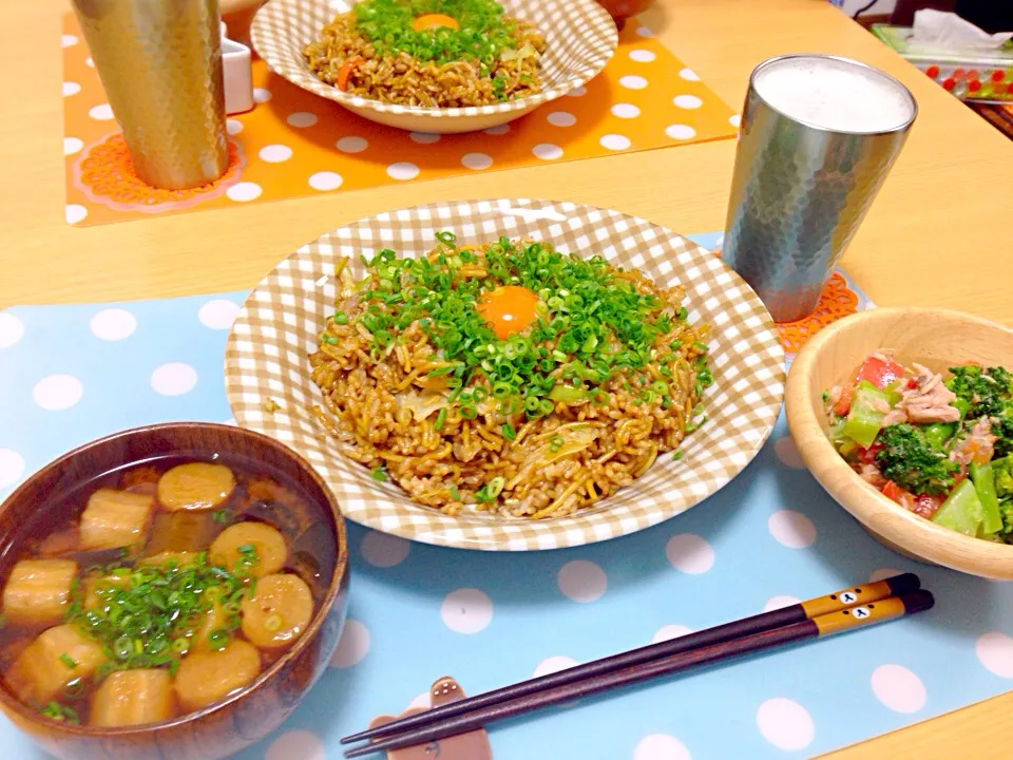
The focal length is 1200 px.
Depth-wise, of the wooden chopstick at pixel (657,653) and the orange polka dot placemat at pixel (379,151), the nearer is the wooden chopstick.
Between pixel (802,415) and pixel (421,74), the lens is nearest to pixel (802,415).
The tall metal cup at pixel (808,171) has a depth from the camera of 0.53 meters.
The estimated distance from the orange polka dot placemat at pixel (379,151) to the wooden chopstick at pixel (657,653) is 0.36 meters.
